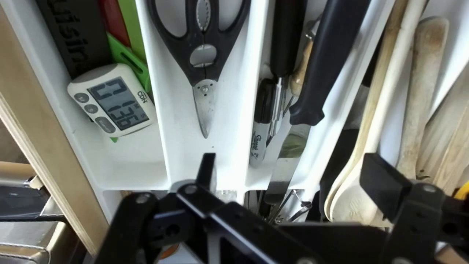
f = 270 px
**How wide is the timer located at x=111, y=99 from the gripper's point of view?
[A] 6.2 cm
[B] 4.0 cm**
A

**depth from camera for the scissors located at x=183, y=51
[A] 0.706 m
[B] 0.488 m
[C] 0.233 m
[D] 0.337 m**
C

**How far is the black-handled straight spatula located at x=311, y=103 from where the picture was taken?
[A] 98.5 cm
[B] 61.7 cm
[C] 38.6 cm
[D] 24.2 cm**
D

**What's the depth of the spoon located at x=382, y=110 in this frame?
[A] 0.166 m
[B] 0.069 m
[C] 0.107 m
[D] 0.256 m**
D

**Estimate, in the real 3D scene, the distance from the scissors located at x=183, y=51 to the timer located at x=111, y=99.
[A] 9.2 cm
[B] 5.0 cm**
A

